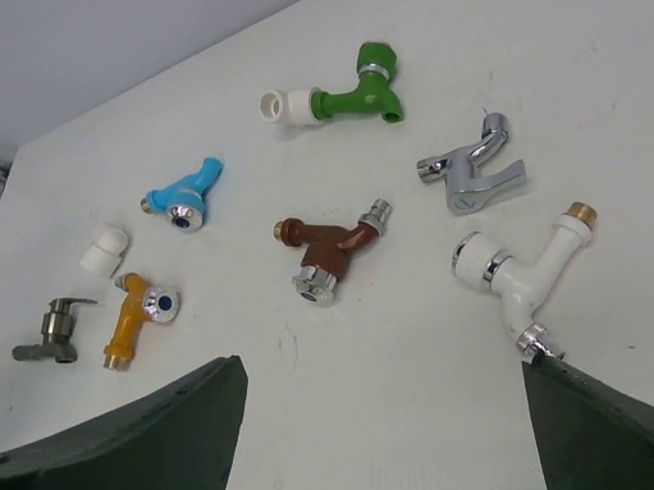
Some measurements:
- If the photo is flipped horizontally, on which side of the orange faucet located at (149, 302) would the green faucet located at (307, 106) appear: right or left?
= left
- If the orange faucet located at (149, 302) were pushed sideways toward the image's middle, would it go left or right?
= right
